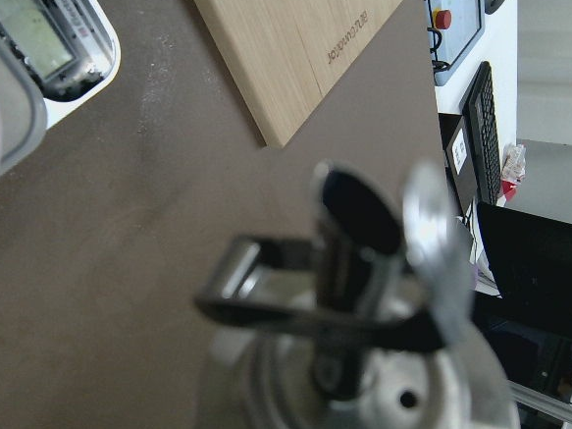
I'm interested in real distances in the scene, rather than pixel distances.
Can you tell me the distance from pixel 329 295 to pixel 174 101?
0.584 feet

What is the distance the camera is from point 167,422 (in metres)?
0.35

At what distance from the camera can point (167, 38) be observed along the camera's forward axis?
277mm

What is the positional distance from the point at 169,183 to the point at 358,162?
0.806ft

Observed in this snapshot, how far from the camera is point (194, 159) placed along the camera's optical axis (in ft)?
1.03

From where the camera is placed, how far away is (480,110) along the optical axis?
3.242 ft

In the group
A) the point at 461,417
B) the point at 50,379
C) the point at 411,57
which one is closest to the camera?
the point at 461,417

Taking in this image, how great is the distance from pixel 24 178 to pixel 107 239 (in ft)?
0.20

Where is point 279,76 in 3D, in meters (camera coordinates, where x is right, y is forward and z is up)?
(-0.005, 0.337, 0.103)

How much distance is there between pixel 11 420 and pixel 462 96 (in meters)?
0.95

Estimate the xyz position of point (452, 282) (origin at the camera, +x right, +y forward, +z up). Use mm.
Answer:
(78, 211, -32)

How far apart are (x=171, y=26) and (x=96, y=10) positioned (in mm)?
63

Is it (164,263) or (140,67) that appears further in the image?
(164,263)

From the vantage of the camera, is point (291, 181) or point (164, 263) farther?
point (291, 181)

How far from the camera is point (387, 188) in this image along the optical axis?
1.829 feet

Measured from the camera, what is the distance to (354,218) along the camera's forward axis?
18.0 centimetres

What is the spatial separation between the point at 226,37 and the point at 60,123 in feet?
0.39

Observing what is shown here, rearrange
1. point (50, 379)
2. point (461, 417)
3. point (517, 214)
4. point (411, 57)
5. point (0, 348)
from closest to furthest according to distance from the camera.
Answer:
point (461, 417)
point (0, 348)
point (50, 379)
point (411, 57)
point (517, 214)

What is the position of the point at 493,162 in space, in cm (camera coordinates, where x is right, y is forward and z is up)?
(53.5, 117.0, 13.5)

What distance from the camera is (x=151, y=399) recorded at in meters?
0.33

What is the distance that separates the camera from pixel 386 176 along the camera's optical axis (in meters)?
0.55

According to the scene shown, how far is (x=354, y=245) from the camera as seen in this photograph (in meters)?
0.17

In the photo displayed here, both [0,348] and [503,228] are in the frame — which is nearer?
[0,348]
